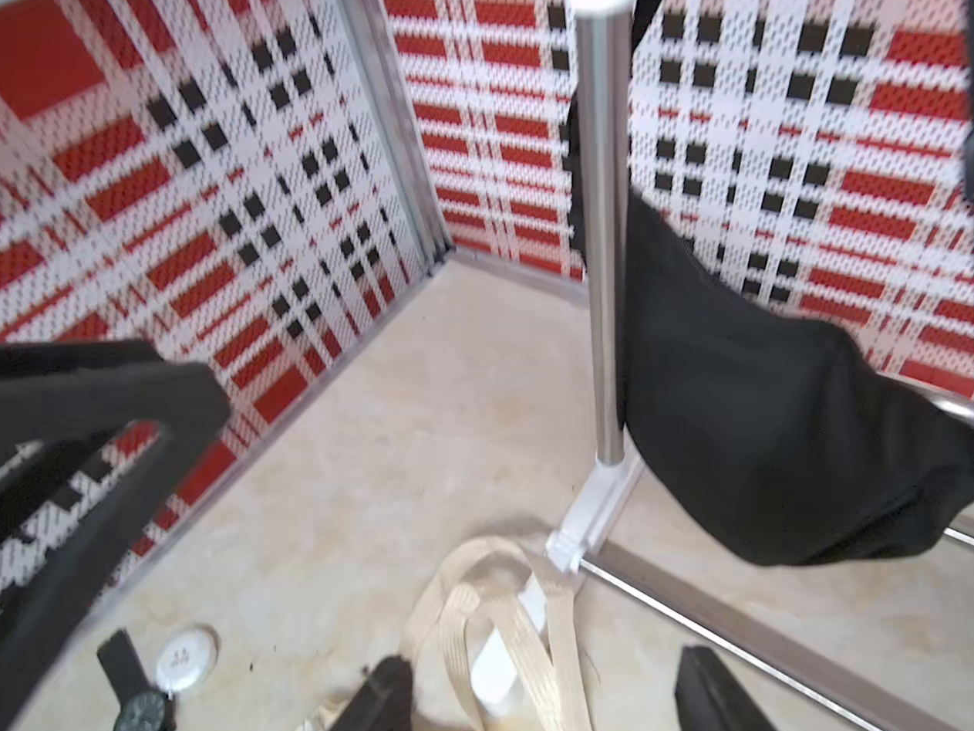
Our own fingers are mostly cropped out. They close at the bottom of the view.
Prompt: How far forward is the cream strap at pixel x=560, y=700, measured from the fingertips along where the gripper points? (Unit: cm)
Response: 18.6

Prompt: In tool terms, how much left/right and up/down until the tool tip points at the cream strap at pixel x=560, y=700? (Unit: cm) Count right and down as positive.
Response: [1.3, 26.4]

